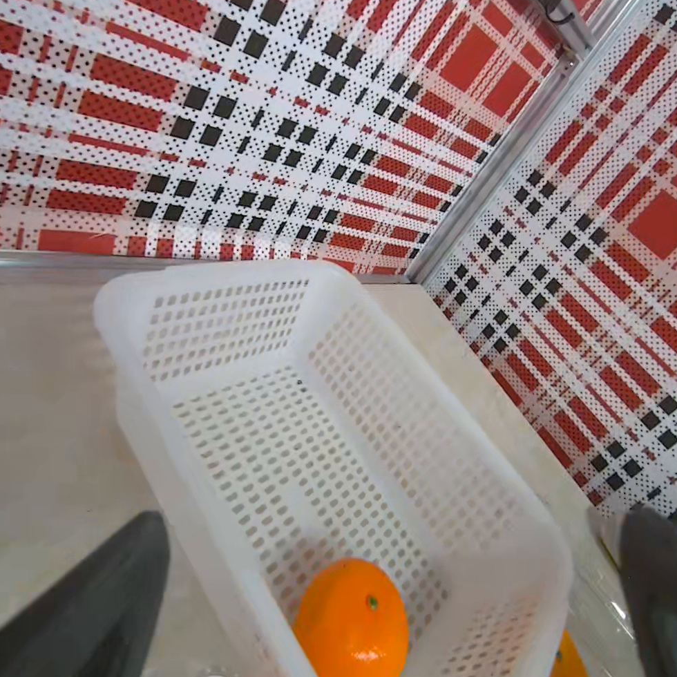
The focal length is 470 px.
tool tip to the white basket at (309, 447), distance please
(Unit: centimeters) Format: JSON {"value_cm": 37.3}
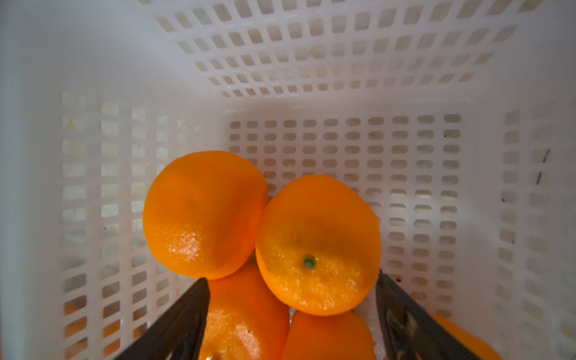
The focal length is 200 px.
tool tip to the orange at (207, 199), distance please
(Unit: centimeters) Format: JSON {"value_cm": 6.1}
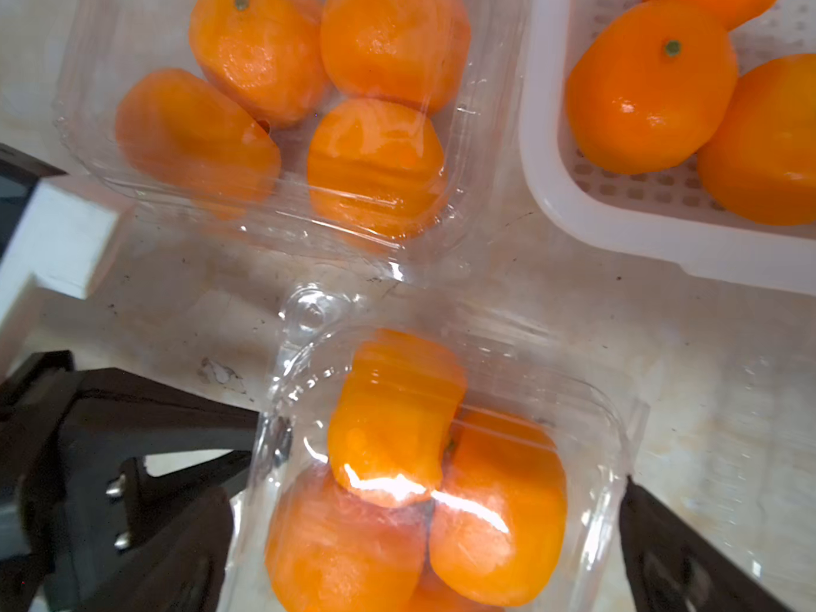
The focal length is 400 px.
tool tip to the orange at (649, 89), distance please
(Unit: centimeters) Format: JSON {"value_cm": 19.2}
